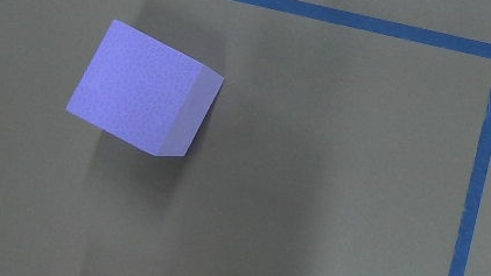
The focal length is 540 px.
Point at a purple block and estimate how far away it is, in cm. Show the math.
Pixel: (142, 90)
Opposite edges: (90, 64), (200, 121)
Size in the image = √((200 − 90)² + (121 − 64)²) = 124 px
True size ≈ 7.7 cm
Distance = focal length × true size / size in the image = 540 × 7.7 / 124 = 33.5 cm
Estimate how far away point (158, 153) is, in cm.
31.3
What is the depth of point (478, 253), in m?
0.362
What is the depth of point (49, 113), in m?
0.376
